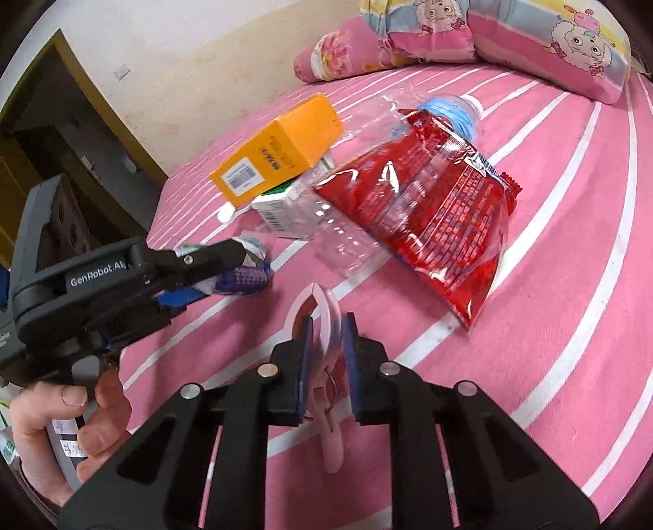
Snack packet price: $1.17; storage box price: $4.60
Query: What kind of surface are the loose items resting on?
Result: They are resting on what looks like a bed covered with a striped fabric sheet.
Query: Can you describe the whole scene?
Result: A hand holds a black gripper device whose jaws point at a pink clip-like object on a pink and white striped sheet. Beyond it are a shiny red packet, an orange box, some clear plastic and a bottle with a blue label. Cartoon-print pillows lie at the back, and a doorway is visible on the left.
Query: Which of pixel 260,336 and pixel 206,280 is at the front, depth-wise?
Result: Pixel 206,280
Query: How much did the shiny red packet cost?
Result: The photo can't tell me that.
Query: is the camera less than 40 cm away from the orange cardboard box @ 278,151
Reply YES or NO.
Result: YES
Query: depth of pixel 465,278
Result: 10.5 cm
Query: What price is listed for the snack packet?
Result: $1.17
Query: How far does the red foil bag @ 429,220 lie from the point of view of this shot?
Result: 11.1 cm
